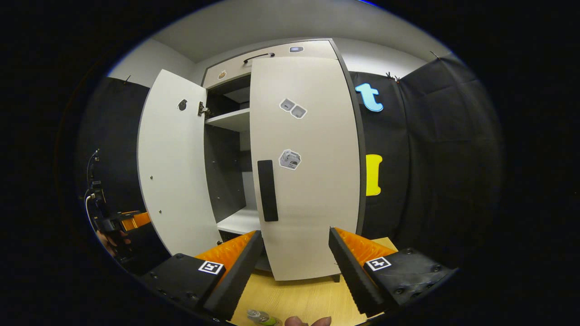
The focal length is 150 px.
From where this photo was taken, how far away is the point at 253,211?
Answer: approximately 67.0 centimeters
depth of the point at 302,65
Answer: approximately 33.6 centimeters
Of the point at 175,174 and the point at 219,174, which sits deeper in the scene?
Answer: the point at 219,174
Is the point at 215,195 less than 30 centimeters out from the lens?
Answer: no
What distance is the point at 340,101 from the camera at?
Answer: approximately 32.9 centimeters
